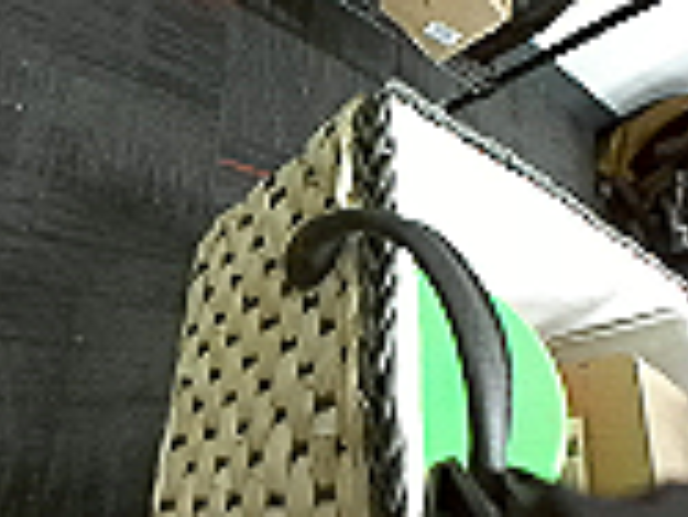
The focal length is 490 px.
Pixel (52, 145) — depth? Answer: About 63.8 cm from the camera.
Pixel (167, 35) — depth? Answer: About 77.0 cm from the camera.
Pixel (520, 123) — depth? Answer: About 143.0 cm from the camera.
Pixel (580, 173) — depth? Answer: About 164.7 cm from the camera.
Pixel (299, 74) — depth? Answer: About 92.6 cm from the camera.
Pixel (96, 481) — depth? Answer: About 58.2 cm from the camera.
